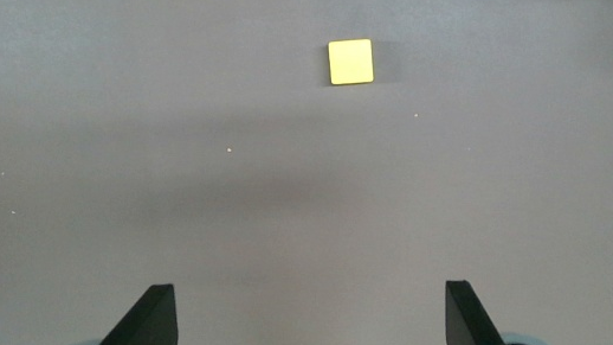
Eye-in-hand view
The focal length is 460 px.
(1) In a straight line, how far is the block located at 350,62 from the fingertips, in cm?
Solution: 39.5 centimeters
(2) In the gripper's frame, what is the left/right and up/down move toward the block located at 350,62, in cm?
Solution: 2.5 centimeters to the right, 8.8 centimeters up
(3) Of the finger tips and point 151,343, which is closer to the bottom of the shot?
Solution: point 151,343
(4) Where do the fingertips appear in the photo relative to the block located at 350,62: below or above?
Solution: below
